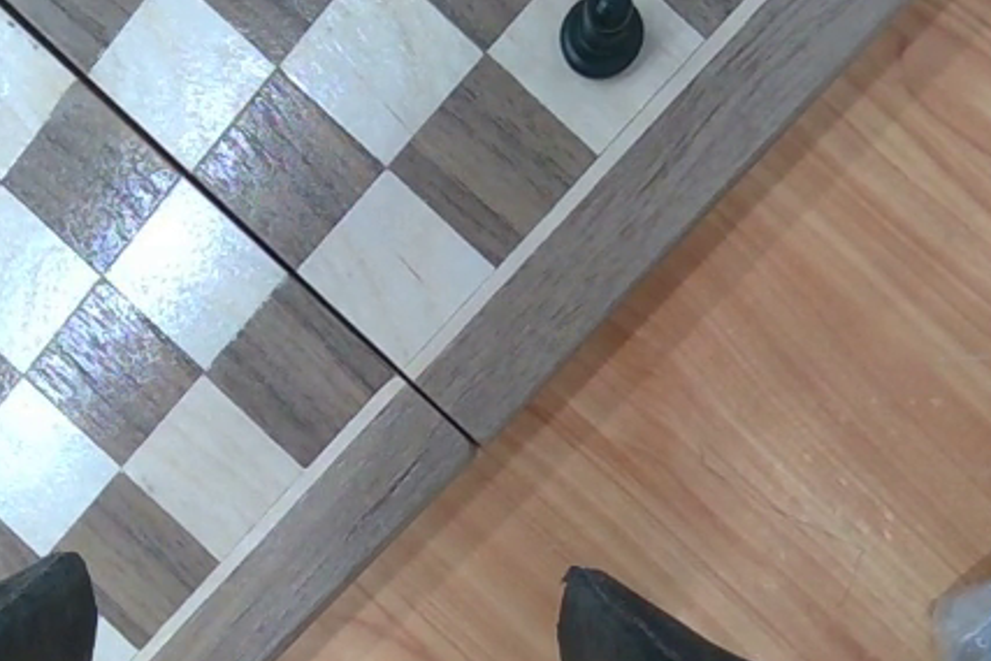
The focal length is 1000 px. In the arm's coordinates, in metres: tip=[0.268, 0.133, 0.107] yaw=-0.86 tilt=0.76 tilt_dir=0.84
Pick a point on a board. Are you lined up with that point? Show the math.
Board: at (200, 260)
Going straight down, the gripper lands at: (374, 506)
Error right in the picture ≈ -0.037 m
Error up in the picture ≈ 0.053 m
Picture right, in the arm's axes = (cos(yaw), sin(yaw)) = (cos(-0.86), sin(-0.86)) = (0.652, -0.758)
Picture up, in the arm's axes = (-sin(yaw), cos(yaw)) = (0.758, 0.652)
Move = error right * picture right + error up * picture up = -0.037 * (0.652, -0.758) + 0.053 * (0.758, 0.652) = (0.016, 0.063) m
Target = tip + move = (0.268, 0.133) + (0.016, 0.063) = (0.284, 0.196) m
Distance to move = sqrt(0.016^2 + 0.063^2) = 0.065 m
Lined up (within 0.02 m)? 0.065 >= 0.02, so no
